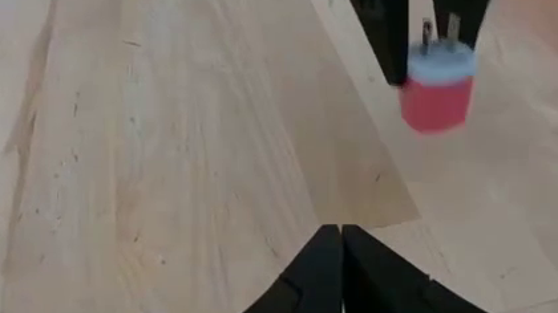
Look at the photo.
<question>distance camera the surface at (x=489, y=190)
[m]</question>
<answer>0.206 m</answer>
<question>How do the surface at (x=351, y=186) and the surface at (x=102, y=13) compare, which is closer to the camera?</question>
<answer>The surface at (x=351, y=186)</answer>
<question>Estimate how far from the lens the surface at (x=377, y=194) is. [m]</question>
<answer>0.208 m</answer>
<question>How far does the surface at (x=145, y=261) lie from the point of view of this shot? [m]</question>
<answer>0.190 m</answer>
